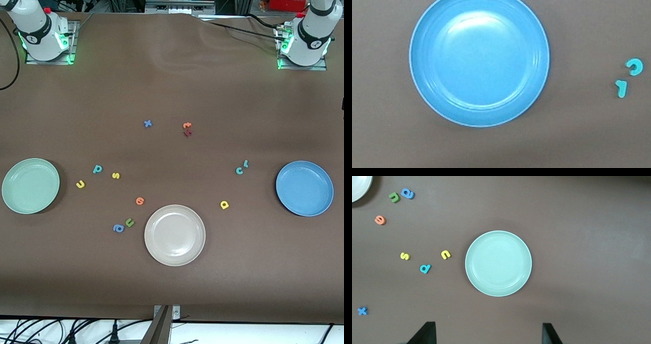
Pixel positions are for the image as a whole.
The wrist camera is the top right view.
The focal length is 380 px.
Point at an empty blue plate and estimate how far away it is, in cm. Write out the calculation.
Position in the image: (479, 56)
Edge pixels: (409, 57), (549, 57)
Apparent size = 549 - 409 = 140 px
Actual size ≈ 19.9 cm
Depth = focal length * actual size / apparent size = 380 * 19.9 / 140 = 54.0 cm
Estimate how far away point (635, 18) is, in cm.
54.1
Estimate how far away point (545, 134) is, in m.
0.58
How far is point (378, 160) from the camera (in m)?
0.59
